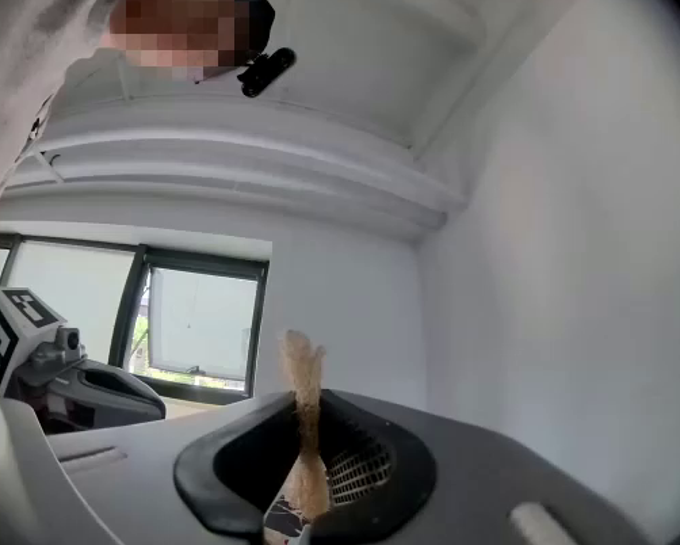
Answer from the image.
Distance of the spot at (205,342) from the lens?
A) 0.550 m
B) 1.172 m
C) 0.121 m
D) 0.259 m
B
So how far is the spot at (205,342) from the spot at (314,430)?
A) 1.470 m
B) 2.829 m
A
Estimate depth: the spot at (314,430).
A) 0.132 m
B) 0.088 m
B
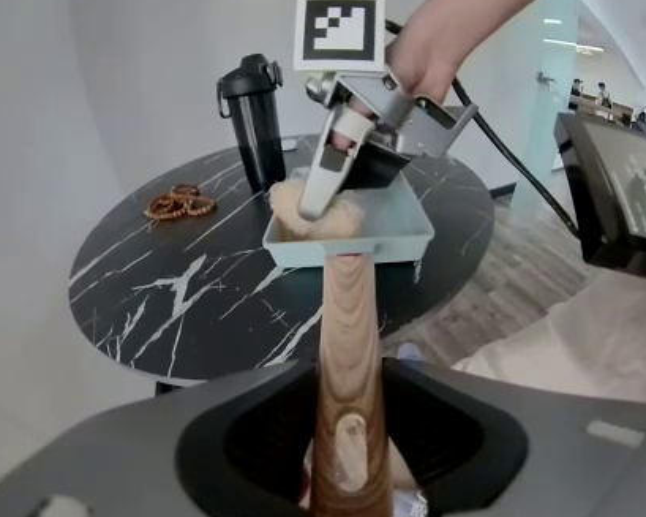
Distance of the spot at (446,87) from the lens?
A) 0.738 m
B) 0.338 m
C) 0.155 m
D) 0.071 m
C
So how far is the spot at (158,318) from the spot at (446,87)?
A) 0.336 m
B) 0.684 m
A
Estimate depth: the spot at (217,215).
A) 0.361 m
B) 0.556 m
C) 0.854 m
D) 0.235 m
A
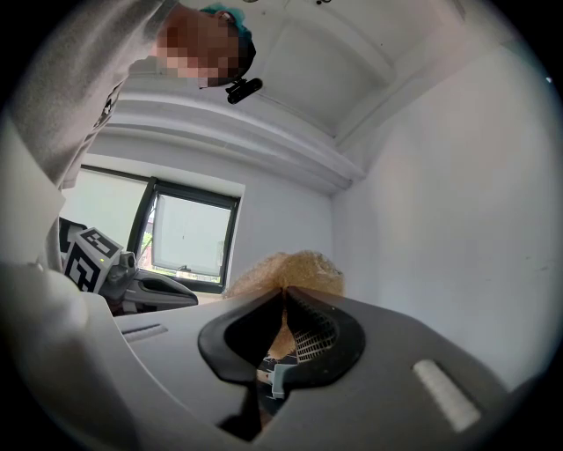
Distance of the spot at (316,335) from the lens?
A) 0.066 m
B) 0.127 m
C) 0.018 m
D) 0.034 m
A
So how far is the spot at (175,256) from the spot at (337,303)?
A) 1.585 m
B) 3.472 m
A
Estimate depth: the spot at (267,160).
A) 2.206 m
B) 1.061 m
B
